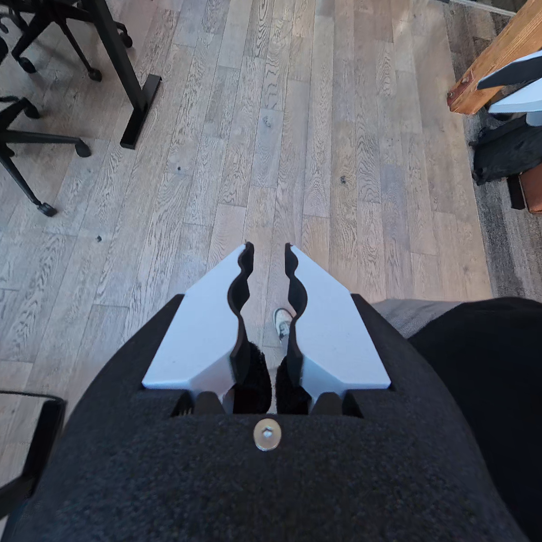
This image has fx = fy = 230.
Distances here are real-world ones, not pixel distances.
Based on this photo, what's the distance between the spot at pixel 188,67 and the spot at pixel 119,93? Going straight from the spot at pixel 188,67 to the spot at pixel 119,93 covers 0.49 m.
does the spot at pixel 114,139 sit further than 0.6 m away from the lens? yes
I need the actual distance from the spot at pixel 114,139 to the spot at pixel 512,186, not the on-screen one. Straight-line distance, the spot at pixel 114,139 to the spot at pixel 512,186: 2.61 m.
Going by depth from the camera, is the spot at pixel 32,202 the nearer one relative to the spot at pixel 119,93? yes
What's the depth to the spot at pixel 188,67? Measured from the camera, the spot at pixel 188,67 is 1.59 m away.
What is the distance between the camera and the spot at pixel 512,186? From the viewpoint of this photo, the spot at pixel 512,186 is 1.63 m away.
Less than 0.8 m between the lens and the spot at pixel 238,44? no
